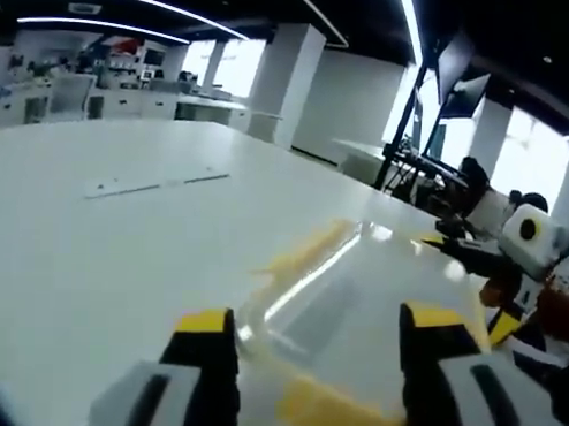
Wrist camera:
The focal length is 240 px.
The extra depth of the surface at x=182, y=181 over the surface at x=264, y=396 is 27.6 cm.
By my estimate, the surface at x=245, y=398 is 12.3 cm from the camera.
The real-world distance between the surface at x=139, y=181 and the surface at x=264, y=396 is approximately 36.0 cm.
